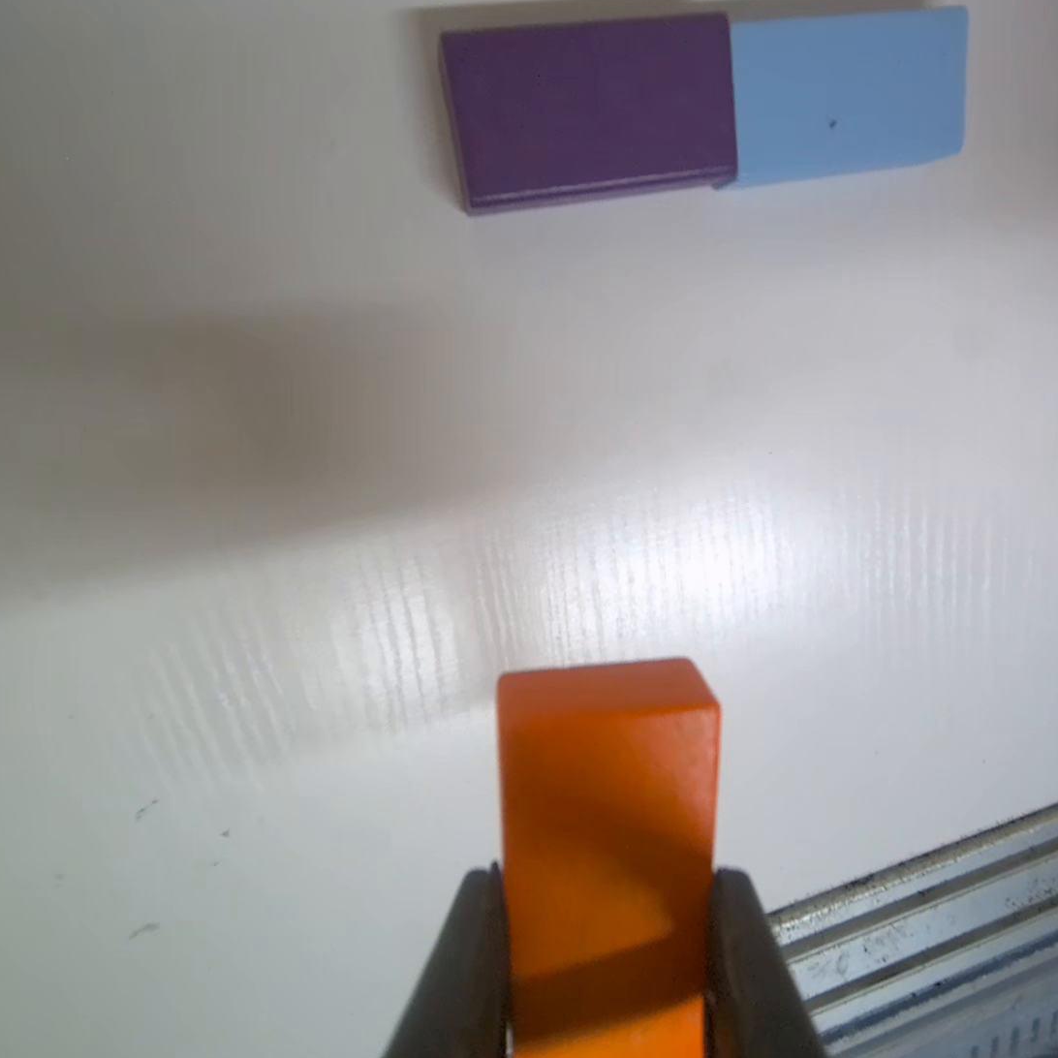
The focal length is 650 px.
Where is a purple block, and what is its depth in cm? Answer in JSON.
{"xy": [586, 110], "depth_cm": 13.2}
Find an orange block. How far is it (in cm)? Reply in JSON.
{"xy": [606, 731], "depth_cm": 7.7}
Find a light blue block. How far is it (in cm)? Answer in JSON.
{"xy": [845, 86], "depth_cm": 14.4}
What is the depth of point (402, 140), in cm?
13.7
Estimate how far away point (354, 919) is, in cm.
18.8
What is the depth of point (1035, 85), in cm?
17.0
